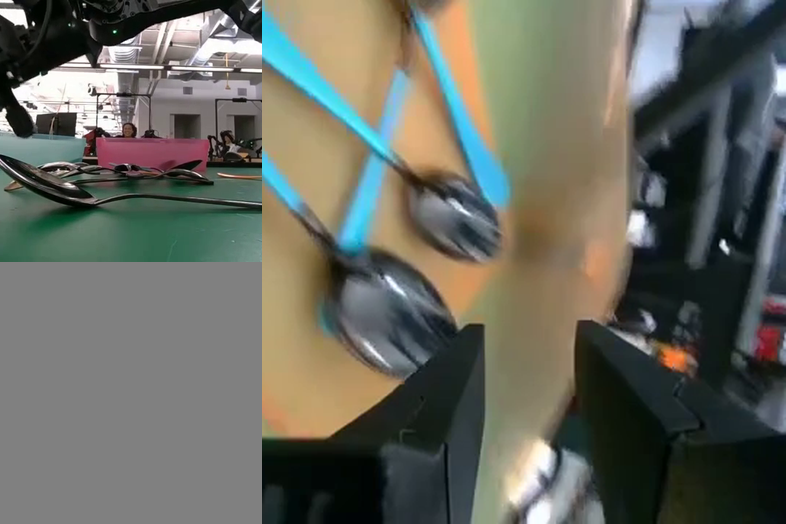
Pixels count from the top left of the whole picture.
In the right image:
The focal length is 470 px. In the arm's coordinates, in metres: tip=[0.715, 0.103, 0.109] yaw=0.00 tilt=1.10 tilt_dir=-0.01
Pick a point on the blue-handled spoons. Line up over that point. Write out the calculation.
Blue-handled spoons: pixel (385, 303)
Spot straight below the gripper: (265, 278)
Error right in the image ≈ 0.028 m
Error up in the image ≈ -0.015 m
Image right, in the arm's axes = (cos(yaw), sin(yaw)) = (cos(0.00), sin(0.00)) = (1.000, 0.000)
Image up, in the arm's axes = (-sin(yaw), cos(yaw)) = (0.000, 1.000)
Move = error right · image right + error up · image up = 0.028 · (1.000, 0.000) + (-0.015) · (0.000, 1.000) = (0.028, -0.015) m
New position = tip + move = (0.715, 0.103) + (0.028, -0.015) = (0.743, 0.088) m
Length of the move = √(0.028² + (-0.015)²) = 0.032 m
Lined up already (within 0.02 m)? 0.032 ≥ 0.02, so no
